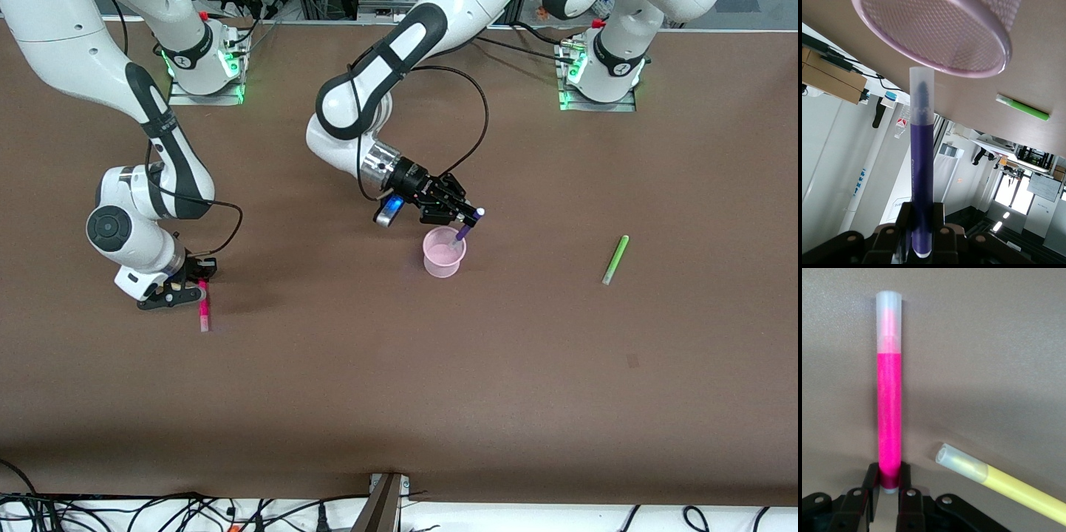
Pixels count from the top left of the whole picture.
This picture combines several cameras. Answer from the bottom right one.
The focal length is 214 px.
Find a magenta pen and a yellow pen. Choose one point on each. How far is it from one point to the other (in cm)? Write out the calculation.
Magenta pen: at (889, 394), depth ~ 13.1 cm
Yellow pen: at (1008, 482), depth ~ 15.0 cm
Gap in the image plane ~ 10.4 cm
Depth gap = 15.0 - 13.1 = 1.9 cm
Total distance = sqrt(gap in the image plane**2 + depth gap**2) = sqrt(10.4**2 + 1.9**2) = 10.6 cm
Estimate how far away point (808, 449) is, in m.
0.15
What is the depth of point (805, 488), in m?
0.16
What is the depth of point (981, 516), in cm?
9.8
